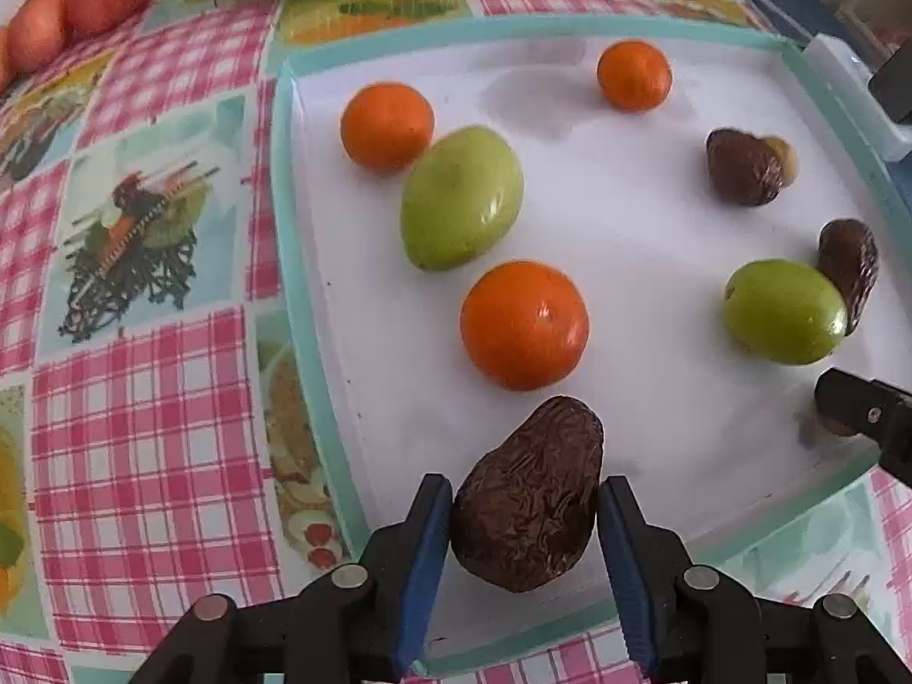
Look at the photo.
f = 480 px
How far does the white tray at (665, 29) lie from the point of view of this shot? I need it in metres. A rough figure will do. Tell me briefly.
0.20 m or so.
width of the orange at (525, 324)? I need it in metres. A rough figure will do. Tell me briefly.
About 0.04 m, judging by the image.
Find the depth of the wrinkled dark avocado at (527, 495). I need it in metres. A rough figure will do. Tell me briefly.
0.11 m, roughly.
Judging from the image, how far is the wrinkled dark avocado at (527, 495) from the orange at (525, 324)? I need it in metres. A rough figure will do. Tell me briefly.
Straight line: 0.05 m.
